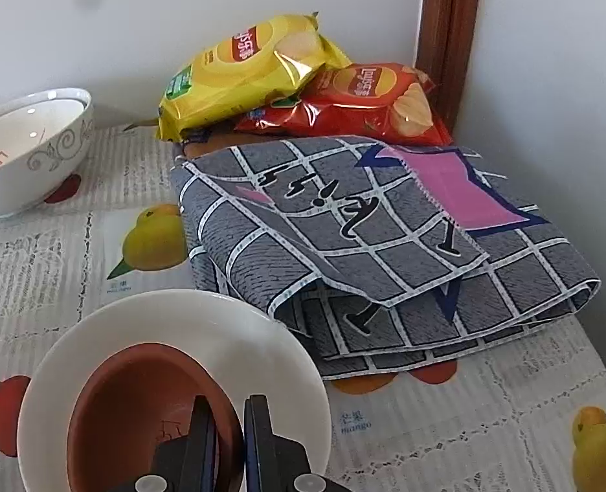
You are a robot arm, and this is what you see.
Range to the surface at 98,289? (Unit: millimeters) 246 millimeters
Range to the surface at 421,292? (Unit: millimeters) 217 millimeters
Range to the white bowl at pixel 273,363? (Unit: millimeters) 162 millimeters
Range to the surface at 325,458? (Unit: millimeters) 125 millimeters
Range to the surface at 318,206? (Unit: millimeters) 267 millimeters
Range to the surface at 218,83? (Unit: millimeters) 342 millimeters
